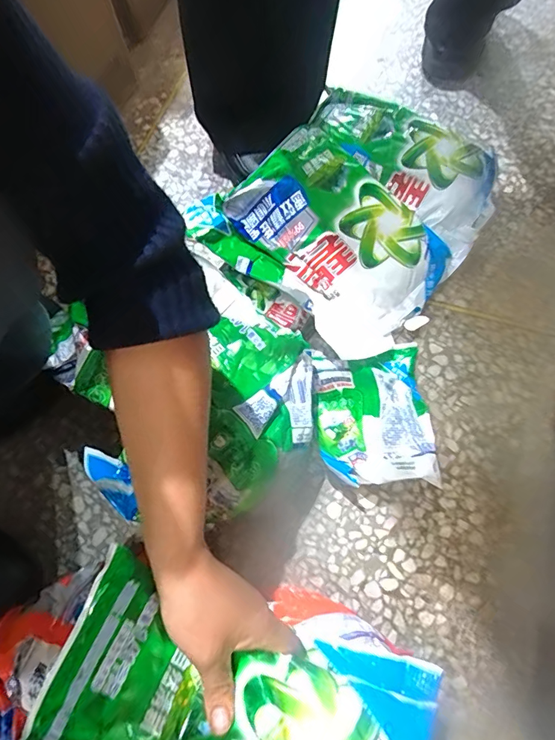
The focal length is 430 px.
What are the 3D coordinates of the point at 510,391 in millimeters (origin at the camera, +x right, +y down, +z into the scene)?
(272, 25, 504)

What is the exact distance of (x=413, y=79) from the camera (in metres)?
0.684

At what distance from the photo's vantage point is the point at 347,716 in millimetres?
282

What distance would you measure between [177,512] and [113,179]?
21.7cm

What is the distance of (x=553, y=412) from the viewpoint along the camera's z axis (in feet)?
1.593

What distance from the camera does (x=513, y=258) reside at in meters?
0.568

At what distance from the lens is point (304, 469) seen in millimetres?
482

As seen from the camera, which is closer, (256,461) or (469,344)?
(256,461)

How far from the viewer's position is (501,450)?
0.479m

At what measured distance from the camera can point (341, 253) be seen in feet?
1.687

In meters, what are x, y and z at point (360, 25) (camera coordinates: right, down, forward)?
(0.163, -0.679, 0.850)

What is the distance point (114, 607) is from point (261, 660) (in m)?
0.112

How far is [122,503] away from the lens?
38.1 centimetres

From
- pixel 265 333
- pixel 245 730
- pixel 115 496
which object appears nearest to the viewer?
pixel 245 730

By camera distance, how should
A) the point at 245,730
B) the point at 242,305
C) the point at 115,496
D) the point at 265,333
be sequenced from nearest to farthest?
the point at 245,730 → the point at 115,496 → the point at 265,333 → the point at 242,305

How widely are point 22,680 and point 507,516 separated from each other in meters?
0.472

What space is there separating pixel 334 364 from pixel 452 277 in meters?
0.208

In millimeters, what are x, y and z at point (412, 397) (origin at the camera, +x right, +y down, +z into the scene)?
(153, 32, 492)

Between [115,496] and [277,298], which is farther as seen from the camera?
[277,298]

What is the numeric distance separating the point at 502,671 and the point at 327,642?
0.201 meters

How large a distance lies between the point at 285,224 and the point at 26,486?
1.382 ft

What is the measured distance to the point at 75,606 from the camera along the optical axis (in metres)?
0.372

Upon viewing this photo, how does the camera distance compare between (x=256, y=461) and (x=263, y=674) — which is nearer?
(x=263, y=674)
